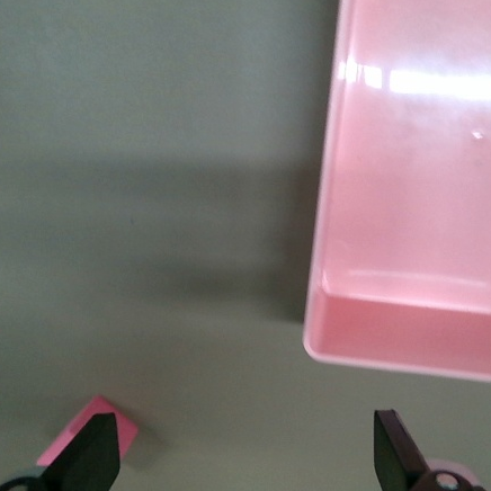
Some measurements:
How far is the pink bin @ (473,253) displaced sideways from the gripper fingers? 0.182 m right
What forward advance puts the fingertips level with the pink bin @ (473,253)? about 0.212 m
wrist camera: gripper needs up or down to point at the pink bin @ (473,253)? up
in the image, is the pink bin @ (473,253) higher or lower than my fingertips higher
